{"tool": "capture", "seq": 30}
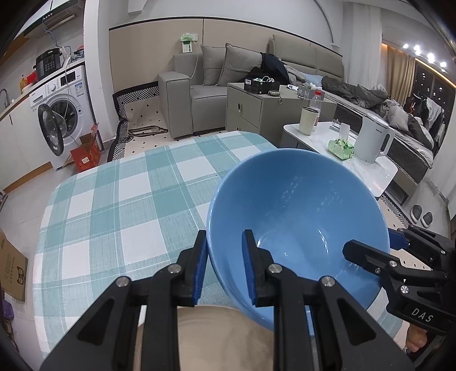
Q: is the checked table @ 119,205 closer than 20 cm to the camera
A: no
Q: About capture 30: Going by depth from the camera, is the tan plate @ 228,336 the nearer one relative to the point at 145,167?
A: yes
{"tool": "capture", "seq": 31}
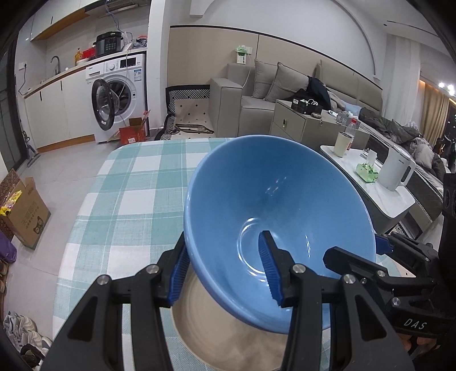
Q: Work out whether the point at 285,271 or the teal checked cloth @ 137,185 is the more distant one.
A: teal checked cloth @ 137,185
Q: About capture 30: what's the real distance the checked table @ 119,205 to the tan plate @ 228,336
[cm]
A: 30.4
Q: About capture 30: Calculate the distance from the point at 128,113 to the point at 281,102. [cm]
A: 168.1
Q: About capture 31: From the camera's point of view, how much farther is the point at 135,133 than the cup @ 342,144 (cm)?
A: 46.2
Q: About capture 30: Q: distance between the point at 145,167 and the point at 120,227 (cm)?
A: 17.6
